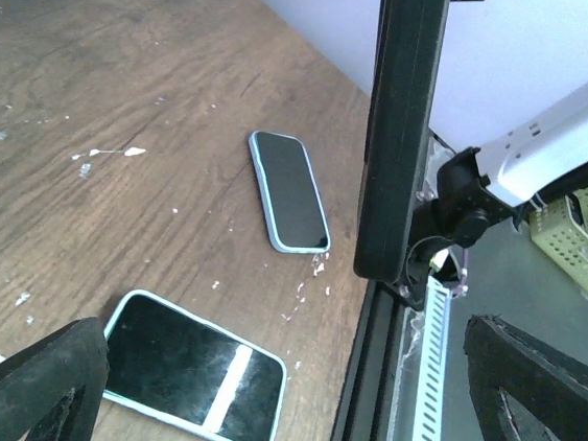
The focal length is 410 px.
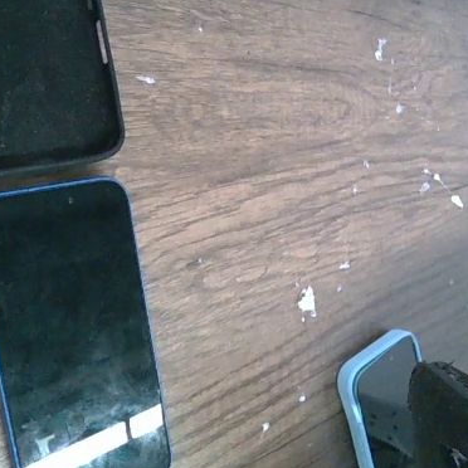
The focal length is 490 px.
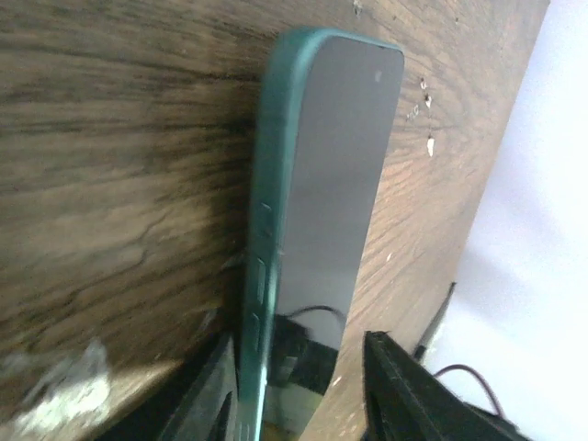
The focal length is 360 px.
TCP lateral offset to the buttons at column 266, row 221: left 0.007 metres
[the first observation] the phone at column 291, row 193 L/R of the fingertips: right
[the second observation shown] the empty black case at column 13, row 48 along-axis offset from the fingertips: 0.145 metres
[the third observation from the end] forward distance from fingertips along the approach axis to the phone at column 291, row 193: 0.348 metres
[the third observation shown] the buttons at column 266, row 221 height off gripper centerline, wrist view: up 0.040 metres
